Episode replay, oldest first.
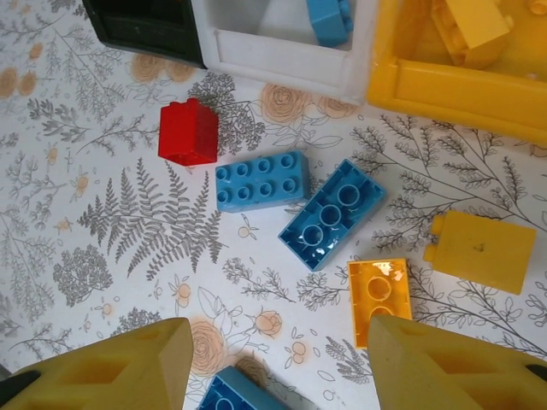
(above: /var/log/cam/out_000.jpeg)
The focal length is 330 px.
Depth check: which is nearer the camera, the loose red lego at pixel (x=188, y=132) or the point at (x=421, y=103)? the point at (x=421, y=103)
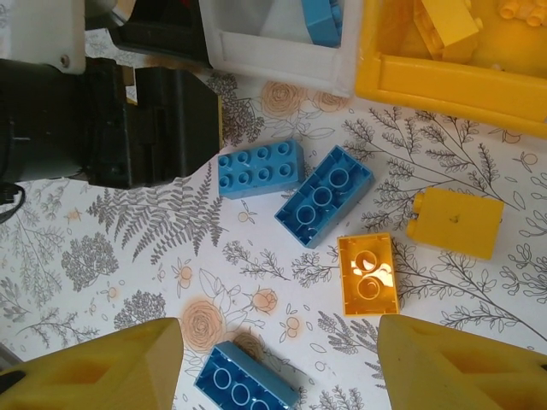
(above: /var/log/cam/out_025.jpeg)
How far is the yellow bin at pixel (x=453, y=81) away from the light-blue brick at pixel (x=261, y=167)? 13.0cm
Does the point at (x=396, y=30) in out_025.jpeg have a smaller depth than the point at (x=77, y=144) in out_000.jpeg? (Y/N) Y
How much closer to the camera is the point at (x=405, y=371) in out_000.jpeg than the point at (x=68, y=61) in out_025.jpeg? 8.8cm
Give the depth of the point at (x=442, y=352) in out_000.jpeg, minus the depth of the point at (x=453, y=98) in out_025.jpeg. -11.6cm
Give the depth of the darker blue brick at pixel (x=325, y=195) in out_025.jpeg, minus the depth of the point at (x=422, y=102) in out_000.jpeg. 4.9cm
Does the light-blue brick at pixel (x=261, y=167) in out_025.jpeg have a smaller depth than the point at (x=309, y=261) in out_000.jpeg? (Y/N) N
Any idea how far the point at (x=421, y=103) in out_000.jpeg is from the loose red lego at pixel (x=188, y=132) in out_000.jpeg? 15.2cm
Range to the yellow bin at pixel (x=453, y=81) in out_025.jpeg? 18.2cm
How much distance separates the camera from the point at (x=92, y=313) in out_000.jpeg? 28.8cm
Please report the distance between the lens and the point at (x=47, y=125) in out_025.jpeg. 14.4cm
